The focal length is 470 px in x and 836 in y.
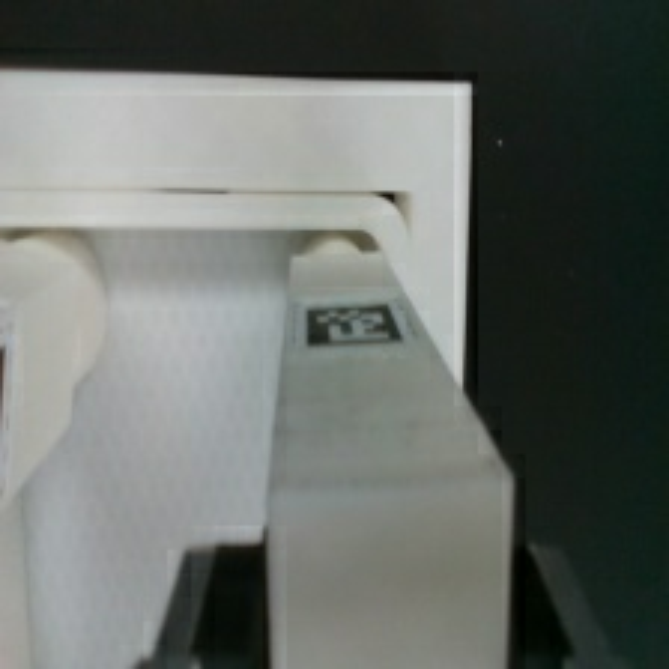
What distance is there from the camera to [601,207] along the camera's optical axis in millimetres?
198

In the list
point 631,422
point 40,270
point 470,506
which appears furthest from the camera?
point 631,422

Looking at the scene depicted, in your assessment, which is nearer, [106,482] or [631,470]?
[106,482]

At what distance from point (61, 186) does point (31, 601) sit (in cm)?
10.3

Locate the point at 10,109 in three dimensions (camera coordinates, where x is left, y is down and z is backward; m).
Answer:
(0.103, -0.039, -0.147)

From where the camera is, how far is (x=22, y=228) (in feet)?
0.510

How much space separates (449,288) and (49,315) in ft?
0.411

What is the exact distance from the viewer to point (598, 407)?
0.682 ft

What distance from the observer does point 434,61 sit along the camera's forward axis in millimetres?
185

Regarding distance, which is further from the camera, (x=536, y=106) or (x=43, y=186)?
(x=536, y=106)

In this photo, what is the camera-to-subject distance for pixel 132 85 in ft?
0.491

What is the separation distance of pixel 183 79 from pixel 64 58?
2.15 inches

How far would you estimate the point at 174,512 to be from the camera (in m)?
0.193

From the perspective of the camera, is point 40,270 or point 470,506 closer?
point 470,506

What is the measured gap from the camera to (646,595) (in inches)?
8.70

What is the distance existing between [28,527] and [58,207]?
0.083m

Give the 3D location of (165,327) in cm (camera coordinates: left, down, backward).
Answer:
(6.8, 0.0, -18.4)

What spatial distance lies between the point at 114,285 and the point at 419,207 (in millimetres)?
116

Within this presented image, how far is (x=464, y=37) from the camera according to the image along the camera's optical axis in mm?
185

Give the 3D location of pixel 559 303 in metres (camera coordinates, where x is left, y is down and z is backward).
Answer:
(-0.094, -0.006, -0.201)

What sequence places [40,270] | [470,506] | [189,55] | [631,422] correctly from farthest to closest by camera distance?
[631,422], [189,55], [40,270], [470,506]

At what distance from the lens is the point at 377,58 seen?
0.599ft
